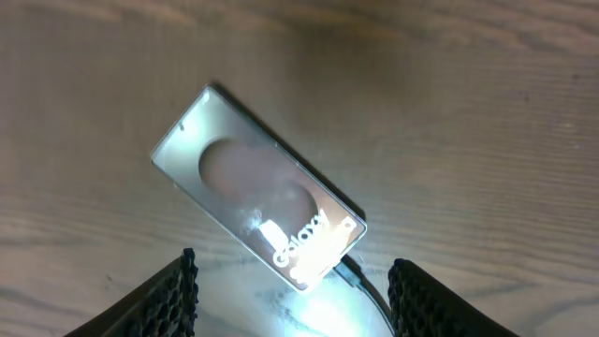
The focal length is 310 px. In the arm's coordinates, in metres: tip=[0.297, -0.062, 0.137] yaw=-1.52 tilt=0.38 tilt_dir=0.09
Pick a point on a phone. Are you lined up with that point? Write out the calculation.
Phone: at (279, 207)
Where the gripper would land: (303, 199)
Gap right in the image ≈ -0.019 m
Gap up in the image ≈ -0.007 m
Image right, in the arm's axes = (cos(yaw), sin(yaw)) = (cos(-1.52), sin(-1.52)) = (0.051, -0.999)
Image up, in the arm's axes = (-sin(yaw), cos(yaw)) = (0.999, 0.051)
Move = gap right × image right + gap up × image up = -0.019 × (0.051, -0.999) + (-0.007) × (0.999, 0.051) = (-0.008, 0.019) m
Target = tip + move = (0.297, -0.062) + (-0.008, 0.019) = (0.289, -0.043) m
Distance to move = √((-0.008)² + 0.019²) = 0.021 m
Lined up (within 0.02 m)? 0.021 ≥ 0.02, so no
